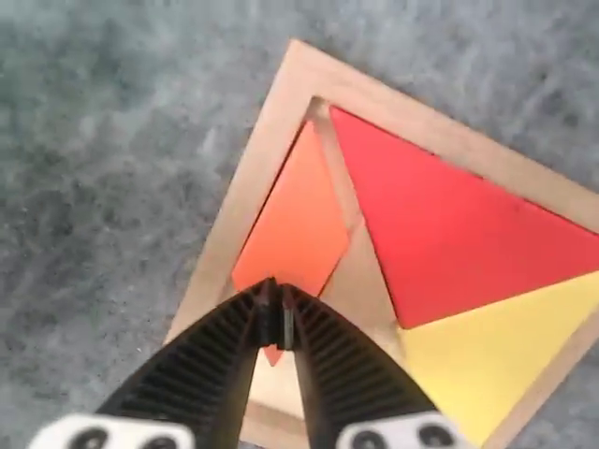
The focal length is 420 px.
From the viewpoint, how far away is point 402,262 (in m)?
0.12

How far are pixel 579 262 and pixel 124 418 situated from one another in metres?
0.12

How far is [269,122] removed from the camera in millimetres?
107

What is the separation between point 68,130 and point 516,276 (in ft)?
0.43

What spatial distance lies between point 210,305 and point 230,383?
41mm

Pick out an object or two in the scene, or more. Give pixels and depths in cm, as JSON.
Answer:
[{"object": "yellow triangle", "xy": [487, 355], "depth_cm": 13.1}, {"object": "red triangle", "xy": [439, 224], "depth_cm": 11.4}, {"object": "square wooden tray", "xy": [271, 123], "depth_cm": 10.7}]

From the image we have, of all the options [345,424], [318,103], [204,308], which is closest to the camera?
[345,424]

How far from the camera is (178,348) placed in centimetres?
9.3

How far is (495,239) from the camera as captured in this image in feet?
0.38

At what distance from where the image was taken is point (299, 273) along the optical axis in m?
0.12

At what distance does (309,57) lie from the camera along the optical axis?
0.335ft

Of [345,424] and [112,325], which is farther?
[112,325]

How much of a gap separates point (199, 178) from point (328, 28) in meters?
0.05

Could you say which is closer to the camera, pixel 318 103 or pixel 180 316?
pixel 318 103

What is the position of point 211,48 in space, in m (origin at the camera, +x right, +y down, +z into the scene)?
(-0.025, -0.045, 0.108)

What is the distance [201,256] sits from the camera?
0.12m

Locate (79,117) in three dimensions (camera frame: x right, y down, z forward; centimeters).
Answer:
(-6.1, -2.9, 11.3)

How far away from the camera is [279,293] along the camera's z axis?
0.12 metres
